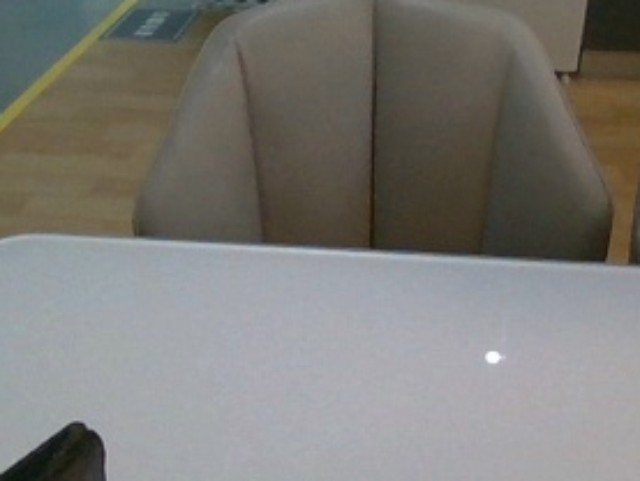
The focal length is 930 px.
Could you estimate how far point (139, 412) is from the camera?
2.214 feet

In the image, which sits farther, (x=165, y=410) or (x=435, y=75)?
(x=435, y=75)

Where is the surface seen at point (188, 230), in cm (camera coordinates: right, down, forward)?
(-12.8, -1.0, 92.7)

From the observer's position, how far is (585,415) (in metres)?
0.66

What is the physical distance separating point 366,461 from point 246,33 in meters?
0.50

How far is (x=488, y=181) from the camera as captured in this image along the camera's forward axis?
93.6cm

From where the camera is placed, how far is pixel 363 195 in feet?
3.22

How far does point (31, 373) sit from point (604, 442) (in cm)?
43.1

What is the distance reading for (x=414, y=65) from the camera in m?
0.94

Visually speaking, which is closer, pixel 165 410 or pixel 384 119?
pixel 165 410

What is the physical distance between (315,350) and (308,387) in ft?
0.16

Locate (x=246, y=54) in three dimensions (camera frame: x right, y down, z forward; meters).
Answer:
(-0.073, -0.188, 0.949)

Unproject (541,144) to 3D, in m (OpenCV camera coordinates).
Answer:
(0.219, -0.094, 0.898)

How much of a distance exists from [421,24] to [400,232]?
0.22 metres

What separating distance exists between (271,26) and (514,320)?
1.299ft

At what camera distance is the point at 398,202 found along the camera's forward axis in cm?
97.3

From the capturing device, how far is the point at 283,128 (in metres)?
0.96

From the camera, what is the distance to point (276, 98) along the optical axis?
952 millimetres

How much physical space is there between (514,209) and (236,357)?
0.34 metres

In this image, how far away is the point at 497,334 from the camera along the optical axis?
75.6 centimetres
